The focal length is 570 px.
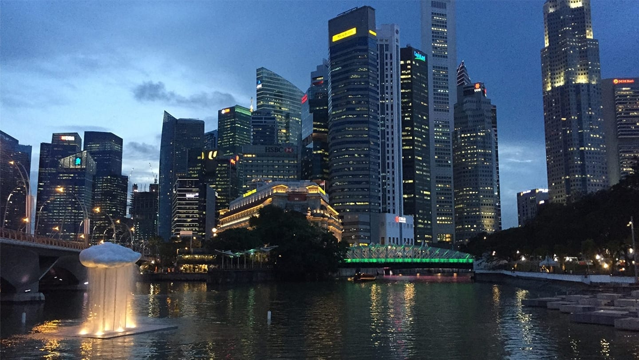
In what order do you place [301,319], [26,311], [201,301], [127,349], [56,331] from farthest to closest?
1. [201,301]
2. [26,311]
3. [301,319]
4. [56,331]
5. [127,349]

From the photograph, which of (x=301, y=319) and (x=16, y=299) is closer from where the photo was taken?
(x=301, y=319)

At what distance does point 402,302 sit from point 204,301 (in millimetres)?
24971

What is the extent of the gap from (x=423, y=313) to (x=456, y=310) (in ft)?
17.8

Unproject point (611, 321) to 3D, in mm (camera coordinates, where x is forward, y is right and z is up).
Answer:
(43156, 21936, -10592)

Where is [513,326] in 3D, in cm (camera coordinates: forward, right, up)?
(4444, 1503, -1132)

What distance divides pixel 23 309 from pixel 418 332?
44.9 meters

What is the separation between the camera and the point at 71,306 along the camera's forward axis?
6762 cm

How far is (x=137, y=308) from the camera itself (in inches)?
2436

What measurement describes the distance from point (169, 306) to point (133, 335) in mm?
26486

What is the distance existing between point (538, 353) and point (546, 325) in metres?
13.6

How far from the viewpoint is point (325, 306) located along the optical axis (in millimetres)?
64250

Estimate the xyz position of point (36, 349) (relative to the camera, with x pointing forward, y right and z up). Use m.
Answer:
(33.88, -16.72, -9.96)

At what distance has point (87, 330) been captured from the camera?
40.2 metres

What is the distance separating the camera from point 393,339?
38.0 meters

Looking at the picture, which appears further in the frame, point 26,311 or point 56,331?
point 26,311

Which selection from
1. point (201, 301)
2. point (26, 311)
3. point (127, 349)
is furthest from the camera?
point (201, 301)

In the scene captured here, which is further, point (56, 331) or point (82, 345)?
point (56, 331)

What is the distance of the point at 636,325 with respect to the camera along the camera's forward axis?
39719 mm

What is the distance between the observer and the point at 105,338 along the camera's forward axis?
36562 mm

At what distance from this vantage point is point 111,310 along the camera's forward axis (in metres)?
39.9

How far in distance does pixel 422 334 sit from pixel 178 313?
2546cm

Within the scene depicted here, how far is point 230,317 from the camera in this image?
51281mm
